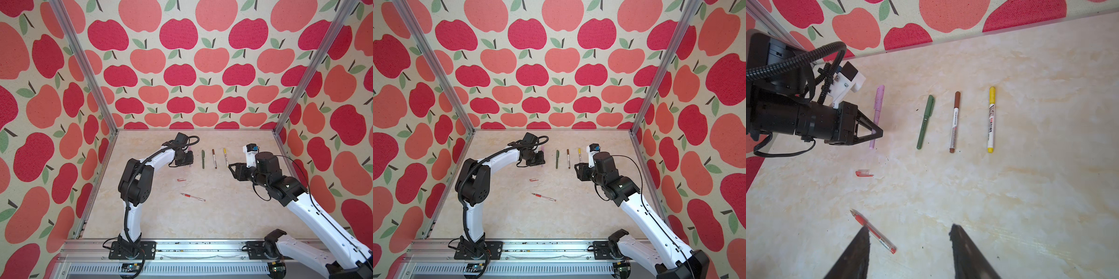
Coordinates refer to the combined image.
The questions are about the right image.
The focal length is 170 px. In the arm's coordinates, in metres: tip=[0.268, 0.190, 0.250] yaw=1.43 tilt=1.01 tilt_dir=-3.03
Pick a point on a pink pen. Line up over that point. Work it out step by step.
Pink pen: at (878, 112)
Where the gripper would land: (959, 233)
Error right in the picture ≈ -0.140 m
Error up in the picture ≈ 0.235 m
Picture right, in the arm's axes = (cos(yaw), sin(yaw)) = (cos(1.43), sin(1.43)) = (0.140, 0.990)
Picture up, in the arm's axes = (-sin(yaw), cos(yaw)) = (-0.990, 0.140)
Move = error right * picture right + error up * picture up = -0.140 * (0.140, 0.990) + 0.235 * (-0.990, 0.140) = (-0.252, -0.106) m
Goal = tip + move = (0.268, 0.190) + (-0.252, -0.106) = (0.016, 0.084) m
Length of the move = sqrt((-0.252)^2 + (-0.106)^2) = 0.273 m
Lined up to begin with (within 0.02 m)? 0.273 >= 0.02, so no
